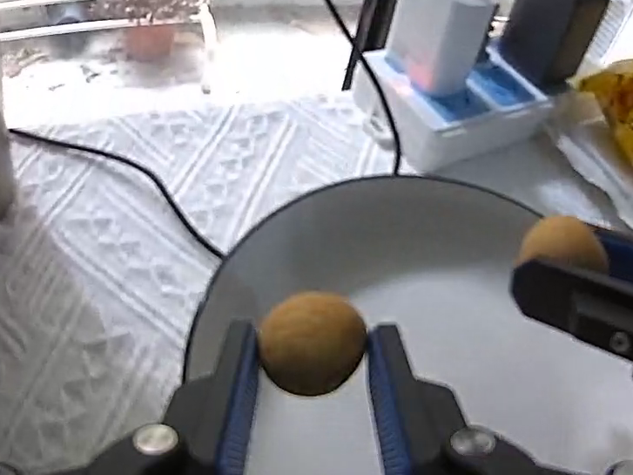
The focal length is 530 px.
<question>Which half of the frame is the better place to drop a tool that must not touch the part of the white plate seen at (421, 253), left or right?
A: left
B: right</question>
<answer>A</answer>
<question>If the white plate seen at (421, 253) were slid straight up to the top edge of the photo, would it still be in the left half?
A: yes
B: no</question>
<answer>B</answer>
